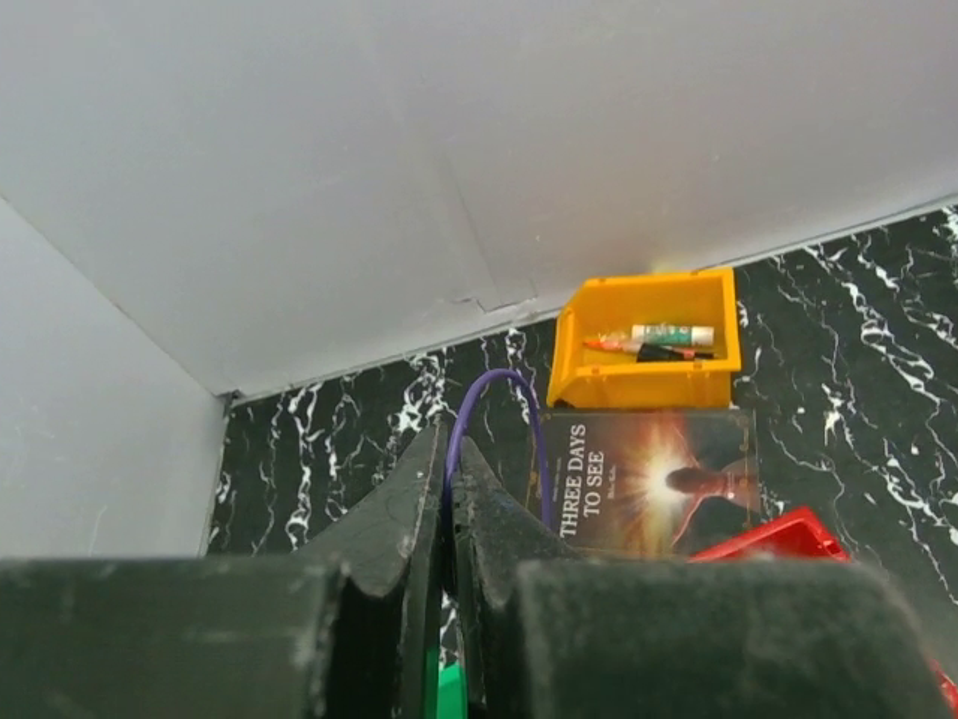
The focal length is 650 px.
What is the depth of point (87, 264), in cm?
68.1
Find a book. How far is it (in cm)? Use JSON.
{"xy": [651, 468], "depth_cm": 58.7}
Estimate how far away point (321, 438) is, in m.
0.75
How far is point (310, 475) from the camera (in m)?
0.72
